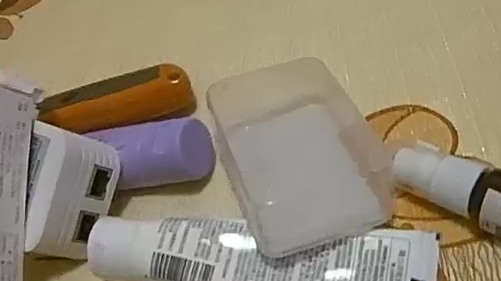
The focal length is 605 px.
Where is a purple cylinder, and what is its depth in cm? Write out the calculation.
Position in the image: (163, 151)
Edge pixels: (147, 122), (158, 187)
Size in the image = √((158 - 147)² + (187 - 122)²) = 66 px
Actual size ≈ 3.0 cm
Depth = focal length · actual size / size in the image = 605 · 3.0 / 66 = 27.5 cm
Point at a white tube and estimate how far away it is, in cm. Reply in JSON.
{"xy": [268, 267], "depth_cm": 23.1}
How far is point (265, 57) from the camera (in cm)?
32.3
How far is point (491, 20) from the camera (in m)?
0.295
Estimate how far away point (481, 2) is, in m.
0.306
